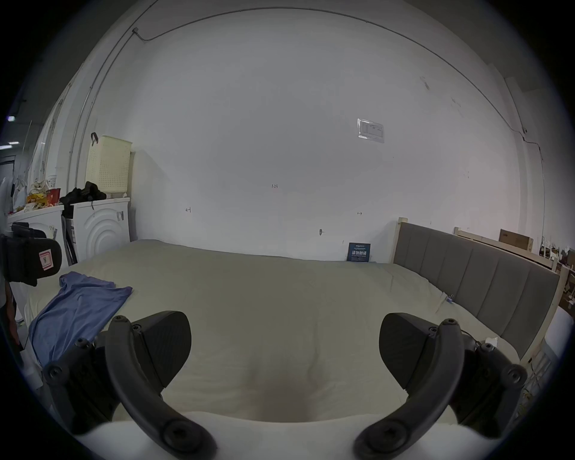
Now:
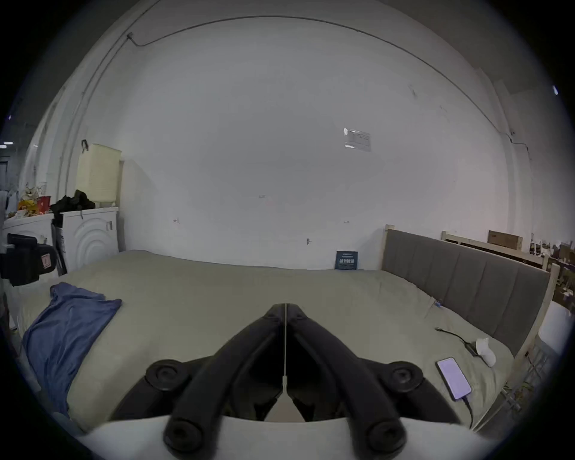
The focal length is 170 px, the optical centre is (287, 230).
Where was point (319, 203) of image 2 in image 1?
[333, 194]
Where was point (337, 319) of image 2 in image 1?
[349, 310]
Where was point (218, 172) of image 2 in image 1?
[231, 162]
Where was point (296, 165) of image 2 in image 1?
[309, 155]
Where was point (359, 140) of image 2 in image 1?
[372, 131]
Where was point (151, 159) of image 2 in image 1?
[163, 150]
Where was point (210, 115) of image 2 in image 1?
[222, 105]
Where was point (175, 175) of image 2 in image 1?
[187, 165]
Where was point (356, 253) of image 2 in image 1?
[368, 246]
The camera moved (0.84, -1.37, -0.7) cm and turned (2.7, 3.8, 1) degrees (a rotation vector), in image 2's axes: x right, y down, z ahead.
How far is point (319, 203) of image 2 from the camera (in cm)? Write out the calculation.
Match in image 1: (333, 194)
Lens distortion: small
Corrected for the turn = (333, 194) rotated by (-2.7, -3.8, -1) degrees = (320, 202)
Shift in x = 320 − 319 = 1 px, too small to triangulate
Estimated depth ≈ 115.2 cm
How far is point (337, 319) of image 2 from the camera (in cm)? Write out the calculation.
Match in image 1: (349, 310)
Lens distortion: too large to triangulate
Estimated depth ≈ 55.6 cm
